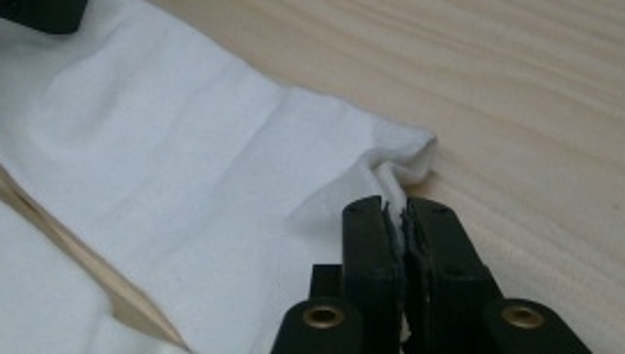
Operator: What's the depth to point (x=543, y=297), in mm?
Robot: 123 mm
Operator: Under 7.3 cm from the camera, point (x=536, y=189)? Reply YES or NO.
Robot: NO
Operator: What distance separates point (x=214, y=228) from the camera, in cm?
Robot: 14.4 cm
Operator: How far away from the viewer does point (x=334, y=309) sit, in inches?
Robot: 2.8 in
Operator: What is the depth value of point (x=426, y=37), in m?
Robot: 0.177 m
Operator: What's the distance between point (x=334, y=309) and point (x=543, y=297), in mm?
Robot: 77 mm
